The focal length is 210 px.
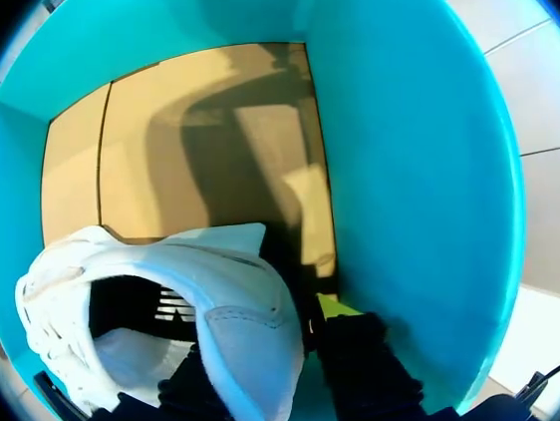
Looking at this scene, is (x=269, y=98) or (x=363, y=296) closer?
(x=363, y=296)

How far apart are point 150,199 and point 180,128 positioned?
0.062 m

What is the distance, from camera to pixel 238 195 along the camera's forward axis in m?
0.153

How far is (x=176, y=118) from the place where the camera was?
0.151m

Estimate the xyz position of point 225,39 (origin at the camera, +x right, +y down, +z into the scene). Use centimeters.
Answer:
(-5.3, -15.9, 14.3)

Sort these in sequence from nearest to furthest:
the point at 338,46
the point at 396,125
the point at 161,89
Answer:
the point at 396,125
the point at 338,46
the point at 161,89

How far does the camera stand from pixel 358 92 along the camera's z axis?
0.291 ft

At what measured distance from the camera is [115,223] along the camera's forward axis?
0.479 feet

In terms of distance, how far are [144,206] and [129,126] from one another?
3.16 inches

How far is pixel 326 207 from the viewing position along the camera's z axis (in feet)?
0.515

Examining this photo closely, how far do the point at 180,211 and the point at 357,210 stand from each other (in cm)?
12.5

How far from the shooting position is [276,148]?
15.5cm

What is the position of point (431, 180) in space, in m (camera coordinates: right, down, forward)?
(0.047, -0.010, 0.053)

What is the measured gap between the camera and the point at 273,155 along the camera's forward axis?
155 millimetres

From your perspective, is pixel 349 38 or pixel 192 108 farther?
pixel 192 108

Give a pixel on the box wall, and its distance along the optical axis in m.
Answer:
(413, 170), 0.062 m

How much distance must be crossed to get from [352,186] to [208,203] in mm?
102

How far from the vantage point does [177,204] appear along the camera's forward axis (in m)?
0.150
